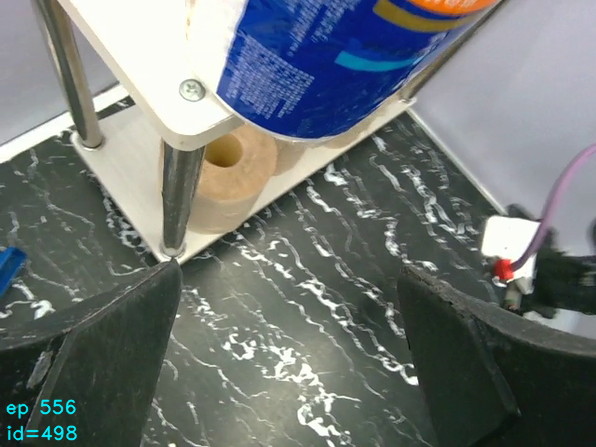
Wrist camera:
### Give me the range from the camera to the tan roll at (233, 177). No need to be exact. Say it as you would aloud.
three hundred fifty-four millimetres

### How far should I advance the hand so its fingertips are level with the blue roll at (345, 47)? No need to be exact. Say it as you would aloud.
forty-one millimetres

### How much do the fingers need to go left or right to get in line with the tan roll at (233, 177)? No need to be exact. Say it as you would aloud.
left by fifty-six millimetres

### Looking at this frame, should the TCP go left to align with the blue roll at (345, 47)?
no

